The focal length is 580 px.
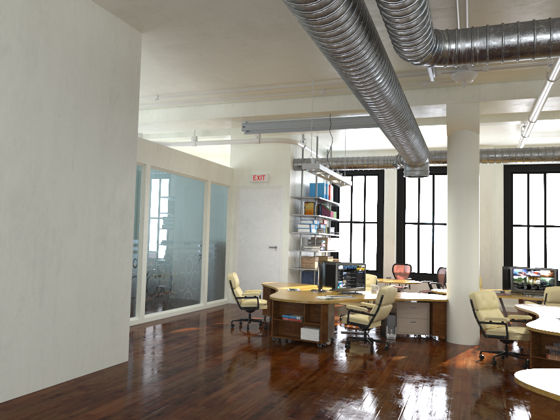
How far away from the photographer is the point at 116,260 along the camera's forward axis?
7.19 meters

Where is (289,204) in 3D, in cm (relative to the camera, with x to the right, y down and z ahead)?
(21, -15, 1472)

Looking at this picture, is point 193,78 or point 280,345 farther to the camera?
point 193,78

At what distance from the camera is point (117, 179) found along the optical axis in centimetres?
719

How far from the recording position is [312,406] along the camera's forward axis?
6.04 metres

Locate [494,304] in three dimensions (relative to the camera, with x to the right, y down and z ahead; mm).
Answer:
(3189, 1414, 9464)

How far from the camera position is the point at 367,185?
24035mm

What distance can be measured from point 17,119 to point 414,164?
8945 millimetres

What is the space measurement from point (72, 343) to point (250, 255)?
878 centimetres

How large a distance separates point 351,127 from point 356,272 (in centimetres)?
281

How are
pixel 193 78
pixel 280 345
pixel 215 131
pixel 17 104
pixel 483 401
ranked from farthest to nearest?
pixel 215 131, pixel 193 78, pixel 280 345, pixel 483 401, pixel 17 104

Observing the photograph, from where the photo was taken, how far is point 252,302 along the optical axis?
10791mm

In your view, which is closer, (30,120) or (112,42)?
(30,120)

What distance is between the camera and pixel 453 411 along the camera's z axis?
20.7 feet

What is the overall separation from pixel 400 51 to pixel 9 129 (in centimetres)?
375

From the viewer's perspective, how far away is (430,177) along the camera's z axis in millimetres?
24100

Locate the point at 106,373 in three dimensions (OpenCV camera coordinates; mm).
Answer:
(-2058, 1959, 6737)

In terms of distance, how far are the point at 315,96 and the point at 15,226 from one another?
7.14 meters

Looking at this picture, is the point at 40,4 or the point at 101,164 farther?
the point at 101,164

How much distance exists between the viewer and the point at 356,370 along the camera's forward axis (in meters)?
7.91

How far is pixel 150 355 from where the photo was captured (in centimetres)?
792

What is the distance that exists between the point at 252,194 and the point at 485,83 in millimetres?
6418

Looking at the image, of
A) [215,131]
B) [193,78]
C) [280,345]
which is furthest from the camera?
[215,131]
